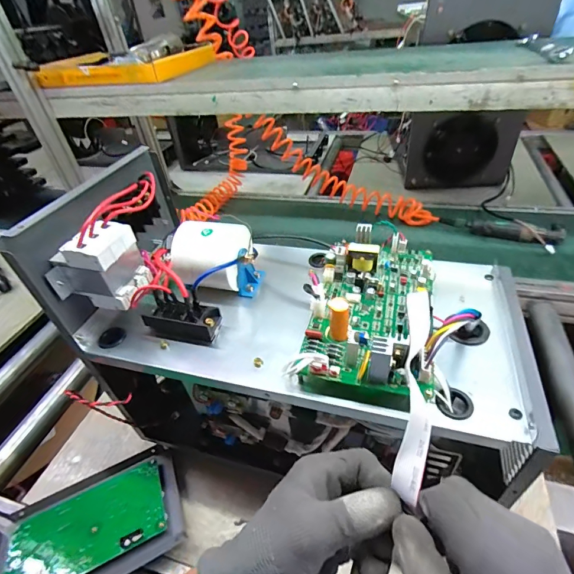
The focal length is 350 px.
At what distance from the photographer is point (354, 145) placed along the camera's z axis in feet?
5.20

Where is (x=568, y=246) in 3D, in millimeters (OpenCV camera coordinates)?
(671, -96, 838)

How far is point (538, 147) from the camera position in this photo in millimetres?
1320

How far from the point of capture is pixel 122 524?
450mm

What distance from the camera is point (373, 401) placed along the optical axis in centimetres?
33.7

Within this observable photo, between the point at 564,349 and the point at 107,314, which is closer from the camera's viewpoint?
the point at 107,314

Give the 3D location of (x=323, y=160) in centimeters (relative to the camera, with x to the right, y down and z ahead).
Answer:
(14.7, -51.3, 143.2)

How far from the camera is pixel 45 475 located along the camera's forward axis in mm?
537

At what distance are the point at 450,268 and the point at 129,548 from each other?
1.686ft

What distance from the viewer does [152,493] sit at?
473 mm

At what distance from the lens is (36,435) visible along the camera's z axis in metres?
0.63

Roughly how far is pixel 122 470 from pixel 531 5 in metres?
1.29

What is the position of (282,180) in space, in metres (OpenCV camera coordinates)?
(-0.014, -0.379, 1.249)

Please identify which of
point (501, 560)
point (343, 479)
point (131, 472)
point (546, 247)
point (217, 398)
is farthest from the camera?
point (546, 247)

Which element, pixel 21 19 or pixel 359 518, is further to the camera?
pixel 21 19

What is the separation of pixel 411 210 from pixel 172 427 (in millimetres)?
800

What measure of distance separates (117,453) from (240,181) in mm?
916

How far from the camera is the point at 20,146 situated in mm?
1360

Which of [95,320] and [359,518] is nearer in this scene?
[359,518]

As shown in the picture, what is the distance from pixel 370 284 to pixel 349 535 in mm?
232

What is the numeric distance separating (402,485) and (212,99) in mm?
722

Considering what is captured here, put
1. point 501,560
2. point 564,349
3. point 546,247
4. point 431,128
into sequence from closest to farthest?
point 501,560 < point 564,349 < point 546,247 < point 431,128

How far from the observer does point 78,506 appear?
0.48m
